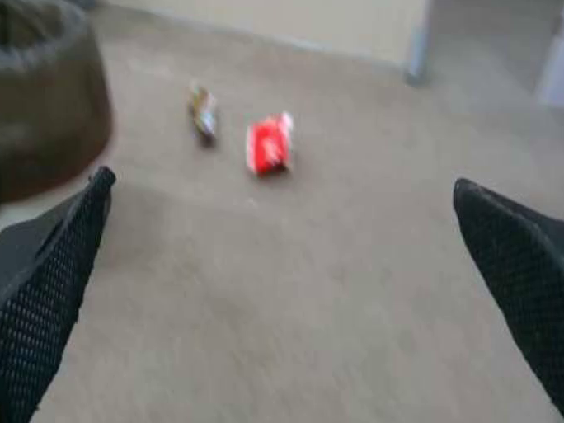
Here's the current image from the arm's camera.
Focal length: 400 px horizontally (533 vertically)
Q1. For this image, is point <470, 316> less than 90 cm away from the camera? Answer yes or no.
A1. yes

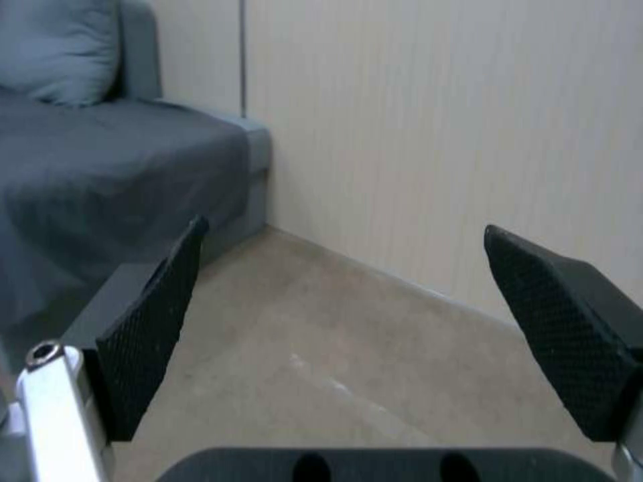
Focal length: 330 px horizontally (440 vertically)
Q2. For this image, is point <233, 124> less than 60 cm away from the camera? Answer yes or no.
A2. no

